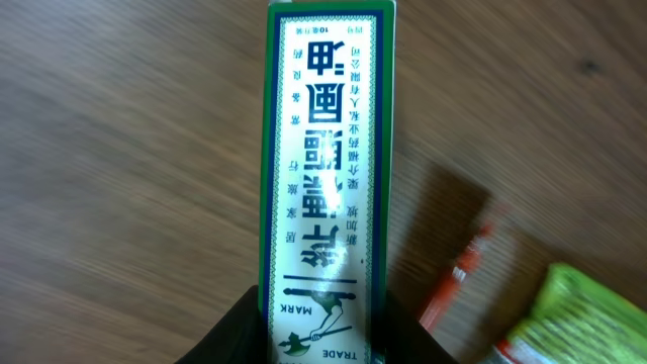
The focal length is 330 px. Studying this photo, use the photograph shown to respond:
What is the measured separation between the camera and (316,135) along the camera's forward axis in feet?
0.242

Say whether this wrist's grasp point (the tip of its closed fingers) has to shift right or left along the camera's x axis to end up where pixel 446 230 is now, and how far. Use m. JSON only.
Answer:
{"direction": "right", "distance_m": 0.067}

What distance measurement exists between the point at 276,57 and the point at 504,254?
171 mm

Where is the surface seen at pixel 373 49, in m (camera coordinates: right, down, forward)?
(0.012, -0.030, 0.074)

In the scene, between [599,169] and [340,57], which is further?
[599,169]

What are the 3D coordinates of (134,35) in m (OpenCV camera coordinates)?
(-0.072, -0.057, 0.127)

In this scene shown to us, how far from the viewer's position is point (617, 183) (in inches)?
7.27

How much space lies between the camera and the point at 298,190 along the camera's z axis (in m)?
0.074

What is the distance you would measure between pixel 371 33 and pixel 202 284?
13.5 centimetres

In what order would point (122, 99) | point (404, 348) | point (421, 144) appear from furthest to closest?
point (421, 144), point (122, 99), point (404, 348)

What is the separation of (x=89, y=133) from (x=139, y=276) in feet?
0.218

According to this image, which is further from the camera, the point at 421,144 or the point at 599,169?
the point at 599,169

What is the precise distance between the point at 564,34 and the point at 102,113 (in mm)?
212

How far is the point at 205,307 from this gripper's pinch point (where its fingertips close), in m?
0.090

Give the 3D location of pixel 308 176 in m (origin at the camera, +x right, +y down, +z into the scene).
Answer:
(-0.003, -0.001, 0.074)

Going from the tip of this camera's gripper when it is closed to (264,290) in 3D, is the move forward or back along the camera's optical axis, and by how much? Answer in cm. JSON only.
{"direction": "back", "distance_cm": 2.1}

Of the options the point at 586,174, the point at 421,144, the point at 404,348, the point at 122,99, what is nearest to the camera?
the point at 404,348

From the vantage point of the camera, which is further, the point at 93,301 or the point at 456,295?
the point at 456,295

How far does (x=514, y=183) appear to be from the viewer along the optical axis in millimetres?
173

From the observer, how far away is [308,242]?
7.3 cm

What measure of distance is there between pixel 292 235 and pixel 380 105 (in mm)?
35

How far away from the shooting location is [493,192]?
172 mm

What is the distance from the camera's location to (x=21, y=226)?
0.137m

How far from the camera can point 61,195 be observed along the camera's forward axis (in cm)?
13.6

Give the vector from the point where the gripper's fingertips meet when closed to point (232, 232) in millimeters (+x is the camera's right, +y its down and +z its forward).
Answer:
(-41, -11, 58)

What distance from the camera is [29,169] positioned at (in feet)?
0.433

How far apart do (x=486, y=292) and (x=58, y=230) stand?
0.716 ft
